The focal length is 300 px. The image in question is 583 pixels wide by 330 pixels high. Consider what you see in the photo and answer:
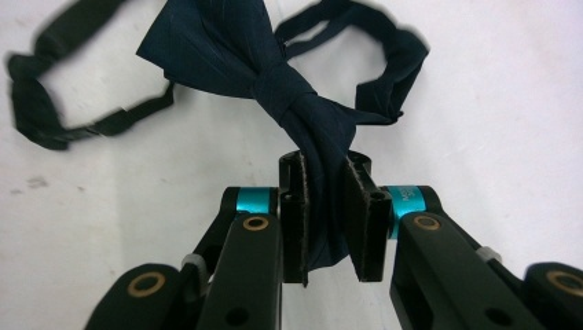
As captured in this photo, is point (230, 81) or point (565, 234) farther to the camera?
point (565, 234)

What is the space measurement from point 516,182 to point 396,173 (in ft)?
0.198

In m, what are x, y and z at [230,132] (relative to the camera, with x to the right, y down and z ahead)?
(-0.031, -0.016, 0.151)

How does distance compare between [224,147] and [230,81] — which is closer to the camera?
[230,81]

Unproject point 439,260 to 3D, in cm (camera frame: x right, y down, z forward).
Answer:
(2.7, 1.8, 5.5)

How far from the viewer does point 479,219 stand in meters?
0.142

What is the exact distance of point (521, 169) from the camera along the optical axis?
0.150 metres

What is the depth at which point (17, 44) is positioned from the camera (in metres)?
0.163

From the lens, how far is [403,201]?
77 millimetres

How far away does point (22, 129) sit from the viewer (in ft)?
0.445

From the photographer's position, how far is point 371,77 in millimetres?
163

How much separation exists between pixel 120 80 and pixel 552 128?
0.230 m

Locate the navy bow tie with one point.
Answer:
[241,57]

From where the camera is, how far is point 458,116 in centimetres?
15.8

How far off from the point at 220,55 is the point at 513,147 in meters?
0.152

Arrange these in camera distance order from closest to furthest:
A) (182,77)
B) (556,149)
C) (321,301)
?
(182,77) → (321,301) → (556,149)

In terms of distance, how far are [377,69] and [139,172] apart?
13.5cm

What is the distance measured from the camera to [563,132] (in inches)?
6.16
